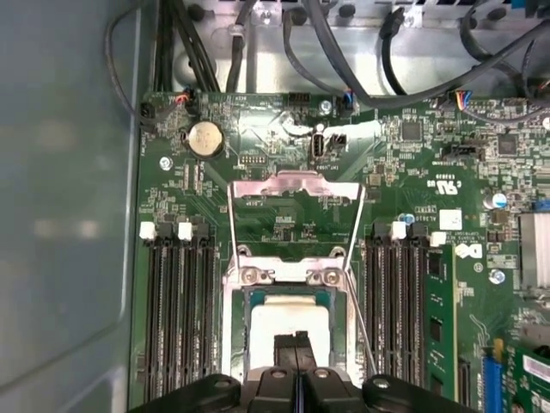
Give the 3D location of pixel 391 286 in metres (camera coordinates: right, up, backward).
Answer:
(0.067, -0.043, -0.193)

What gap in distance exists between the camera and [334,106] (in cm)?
20.5

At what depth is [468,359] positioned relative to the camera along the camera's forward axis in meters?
0.193

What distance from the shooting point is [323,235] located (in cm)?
19.9

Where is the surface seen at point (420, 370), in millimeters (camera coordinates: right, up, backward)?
(83, -90, -190)

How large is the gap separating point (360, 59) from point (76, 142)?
0.576 feet

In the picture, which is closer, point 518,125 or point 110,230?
point 110,230

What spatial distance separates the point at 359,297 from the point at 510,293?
0.088 meters

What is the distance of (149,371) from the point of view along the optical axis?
191 mm

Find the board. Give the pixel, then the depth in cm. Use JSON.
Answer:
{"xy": [430, 216], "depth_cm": 20.0}

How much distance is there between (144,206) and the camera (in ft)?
0.656

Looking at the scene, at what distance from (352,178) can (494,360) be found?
0.128 m

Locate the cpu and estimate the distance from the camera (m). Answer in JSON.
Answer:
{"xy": [288, 317], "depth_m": 0.187}

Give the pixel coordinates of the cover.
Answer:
(296, 188)

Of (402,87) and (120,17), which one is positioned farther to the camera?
(402,87)

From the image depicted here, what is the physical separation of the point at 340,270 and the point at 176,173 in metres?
0.111

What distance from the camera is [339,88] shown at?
22.1cm

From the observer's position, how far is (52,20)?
125mm

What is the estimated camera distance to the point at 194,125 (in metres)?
0.198
